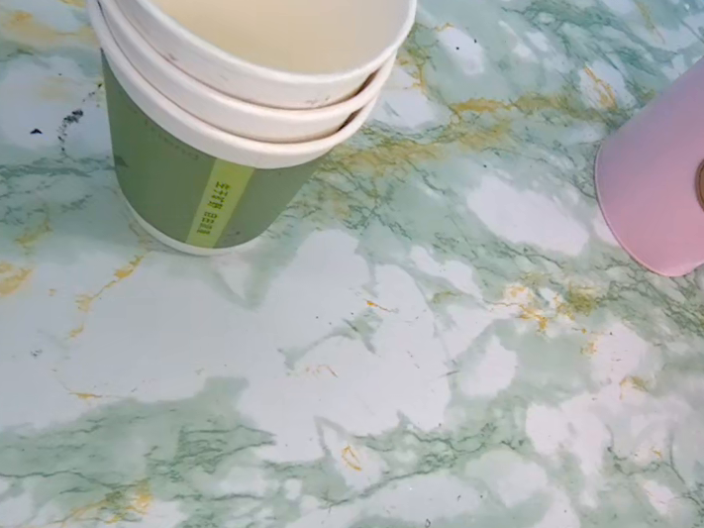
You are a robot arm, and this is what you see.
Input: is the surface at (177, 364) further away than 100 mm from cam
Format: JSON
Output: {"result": true}
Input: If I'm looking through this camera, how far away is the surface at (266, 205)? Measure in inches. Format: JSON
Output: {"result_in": 10.7}
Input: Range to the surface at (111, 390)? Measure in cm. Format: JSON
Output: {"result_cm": 28.7}
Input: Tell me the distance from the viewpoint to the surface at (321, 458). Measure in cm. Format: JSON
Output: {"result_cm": 30.2}
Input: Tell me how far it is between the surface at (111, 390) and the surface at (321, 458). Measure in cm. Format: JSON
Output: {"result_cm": 8.7}
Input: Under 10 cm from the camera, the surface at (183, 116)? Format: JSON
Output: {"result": false}
